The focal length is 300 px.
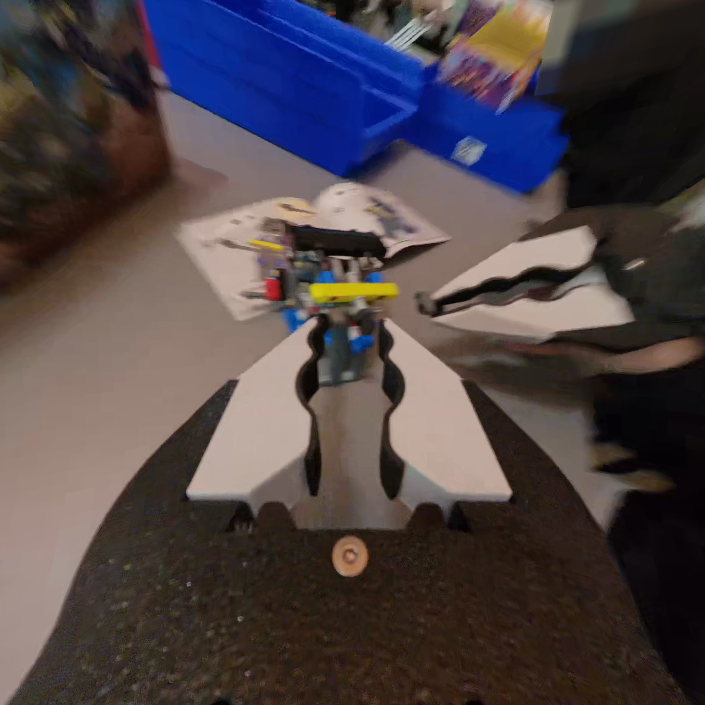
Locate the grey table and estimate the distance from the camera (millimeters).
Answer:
(114, 362), 174 millimeters

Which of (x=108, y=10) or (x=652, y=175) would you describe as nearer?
(x=108, y=10)

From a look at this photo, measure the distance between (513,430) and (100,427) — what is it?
0.626ft

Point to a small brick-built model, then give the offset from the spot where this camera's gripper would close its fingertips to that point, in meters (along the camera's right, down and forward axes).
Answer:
[335, 240], offset (-0.010, -0.052, 0.023)

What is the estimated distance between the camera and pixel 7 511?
128 millimetres

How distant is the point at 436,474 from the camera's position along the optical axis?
67mm

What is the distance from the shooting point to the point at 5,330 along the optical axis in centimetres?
16.9

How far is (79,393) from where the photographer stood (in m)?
0.161

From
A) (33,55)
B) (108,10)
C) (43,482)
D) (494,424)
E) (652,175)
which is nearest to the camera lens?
(494,424)

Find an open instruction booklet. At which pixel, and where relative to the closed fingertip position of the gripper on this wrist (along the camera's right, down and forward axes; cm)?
(228, 244), offset (-10.3, -7.5, 9.3)

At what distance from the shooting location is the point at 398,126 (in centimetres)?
41.0

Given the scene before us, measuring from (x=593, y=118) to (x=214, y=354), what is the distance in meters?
0.992

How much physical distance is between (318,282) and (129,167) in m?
0.204

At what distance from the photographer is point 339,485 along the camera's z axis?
166mm

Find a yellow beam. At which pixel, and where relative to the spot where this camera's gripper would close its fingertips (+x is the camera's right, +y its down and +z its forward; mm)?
(353, 293), offset (0, -19, 13)

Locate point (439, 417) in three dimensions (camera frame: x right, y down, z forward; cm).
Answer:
(2.4, 1.8, 8.2)

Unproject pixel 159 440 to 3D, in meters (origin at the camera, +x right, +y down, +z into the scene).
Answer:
(-0.103, 0.047, 0.158)

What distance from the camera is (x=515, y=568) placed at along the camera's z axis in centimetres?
4.9

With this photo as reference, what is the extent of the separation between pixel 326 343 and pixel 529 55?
614mm

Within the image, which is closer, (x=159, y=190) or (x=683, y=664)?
(x=683, y=664)

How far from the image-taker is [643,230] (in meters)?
0.173
